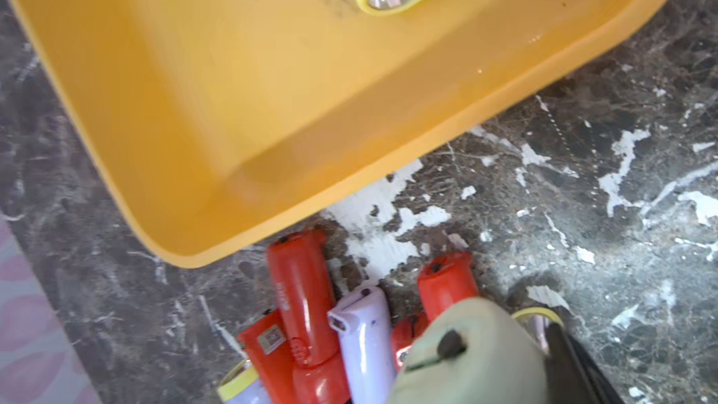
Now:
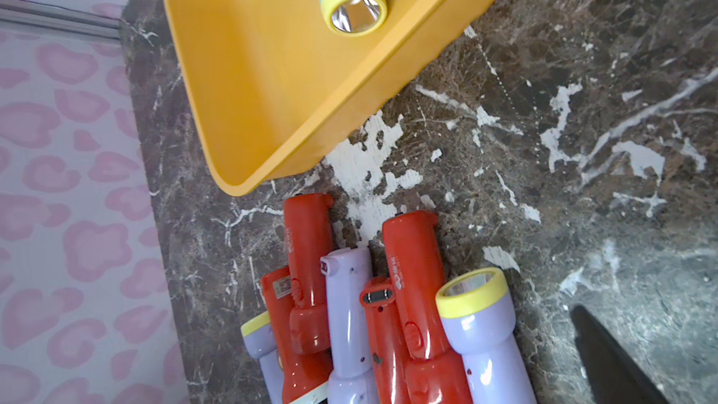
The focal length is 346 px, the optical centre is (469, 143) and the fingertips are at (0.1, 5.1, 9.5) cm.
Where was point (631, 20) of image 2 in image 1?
[711, 70]
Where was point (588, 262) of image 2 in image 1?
[643, 300]
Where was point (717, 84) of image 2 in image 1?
out of view
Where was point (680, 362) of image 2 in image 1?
out of view
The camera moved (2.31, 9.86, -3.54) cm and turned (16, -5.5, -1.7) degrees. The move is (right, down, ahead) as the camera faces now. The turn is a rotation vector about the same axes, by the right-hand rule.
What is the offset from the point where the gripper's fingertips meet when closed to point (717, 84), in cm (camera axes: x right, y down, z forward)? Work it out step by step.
In image 1: out of view, so can't triangulate
Depth by eye ≈ 16.3 cm
Right of the camera ≈ 11.7 cm
Down from the camera ≈ -2.6 cm
Offset = (right, down, depth) - fingertips = (11.7, -2.6, 16.3) - (0.1, 5.1, 9.5) = (11.6, -7.7, 6.8) cm
Between the fingers? no
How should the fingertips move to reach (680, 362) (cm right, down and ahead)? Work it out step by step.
In image 1: out of view, so can't triangulate
Depth by eye ≈ 16.7 cm
Right of the camera ≈ 10.2 cm
Down from the camera ≈ 9.9 cm
Offset = (right, down, depth) - fingertips = (10.2, 9.9, 16.7) - (0.1, 5.1, 9.5) = (10.1, 4.8, 7.2) cm
Between the fingers? no
